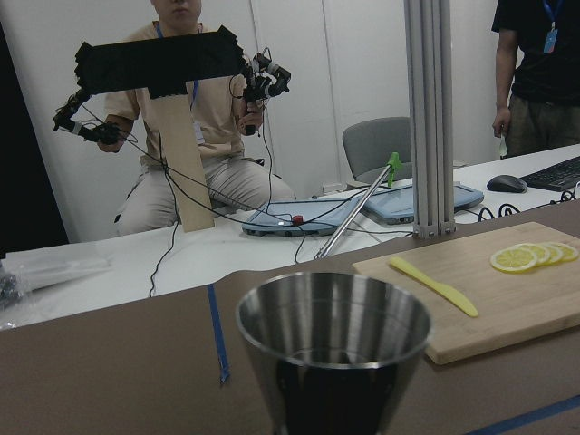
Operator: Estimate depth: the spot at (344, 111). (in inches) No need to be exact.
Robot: 106 in or so.
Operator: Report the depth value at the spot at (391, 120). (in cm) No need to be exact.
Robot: The camera is 218 cm from the spot at (391, 120).
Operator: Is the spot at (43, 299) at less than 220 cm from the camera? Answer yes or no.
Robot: Yes
